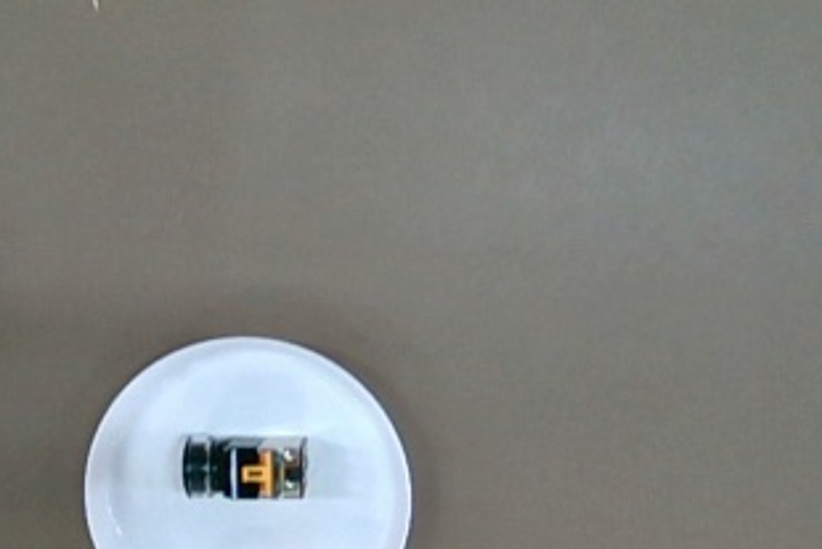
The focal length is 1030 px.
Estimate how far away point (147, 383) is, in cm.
56.9
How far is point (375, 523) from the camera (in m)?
0.589
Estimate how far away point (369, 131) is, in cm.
55.5
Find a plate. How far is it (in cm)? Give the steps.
Location: (234, 385)
Endpoints: (86, 495), (409, 495)
Apparent span = 409 − 86 = 323 px
Physical span ≈ 18.2 cm
Distance from the camera = focal length × physical span / apparent span = 1030 × 18.2 / 323 = 58.0 cm
